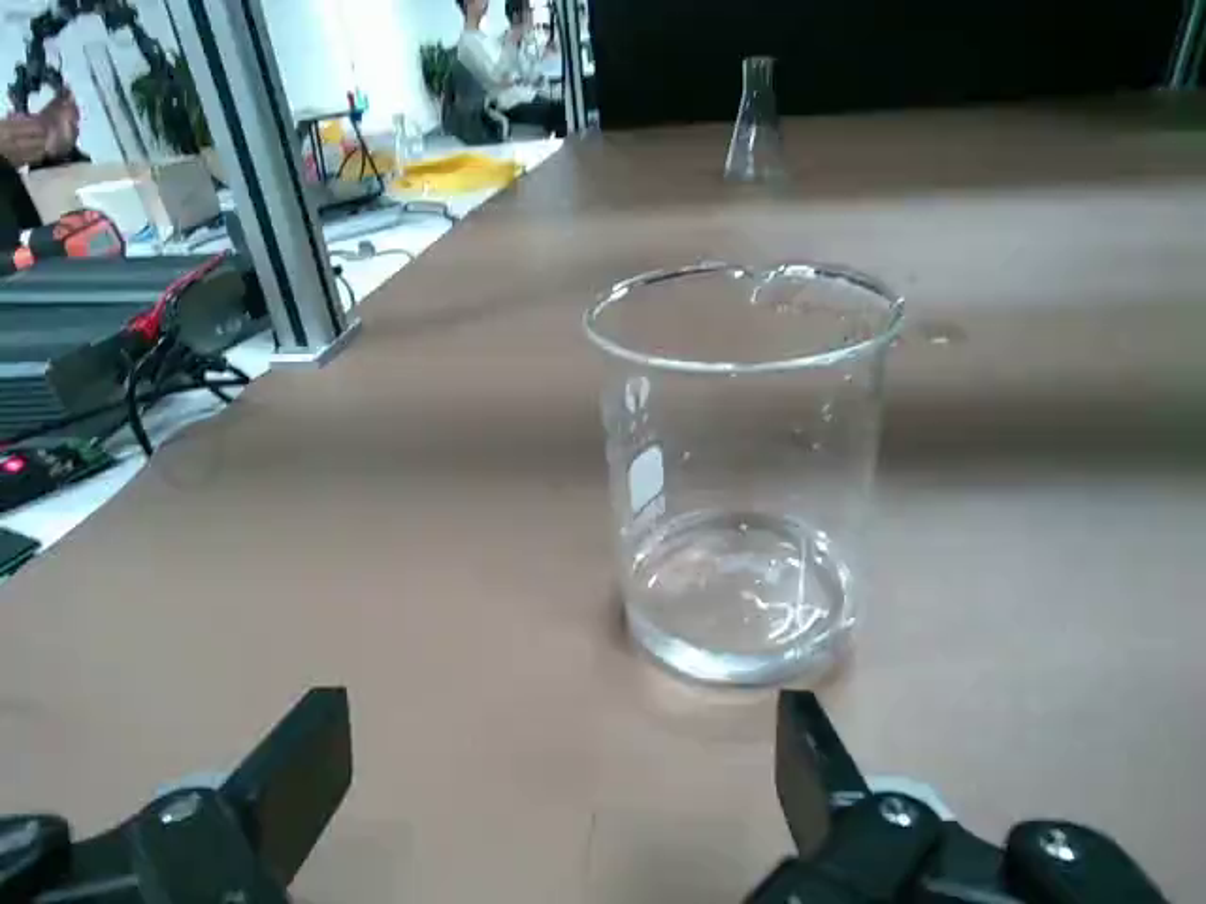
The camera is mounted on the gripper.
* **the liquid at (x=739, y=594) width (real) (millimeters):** 77
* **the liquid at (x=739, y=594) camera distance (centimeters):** 25.1
